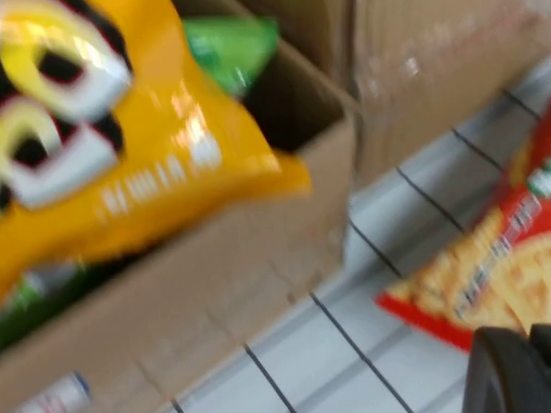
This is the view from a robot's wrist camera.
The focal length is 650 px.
Question: Can you estimate how far point 274,85 is from point 372,203? Use mm.
Answer: 140 mm

Question: What's the 3D distance point 428,40 to point 95,34? Use mm.
Answer: 175 mm

Question: how far away is point 372,203 from the camera in this shot
Use mm.
Answer: 418 mm

Question: Please identify which of point 196,354 and point 95,34 is nearest the camera.
Answer: Point 95,34

Question: Please tell me the depth of point 274,85 as seen from the camera. Use mm.
Answer: 305 mm

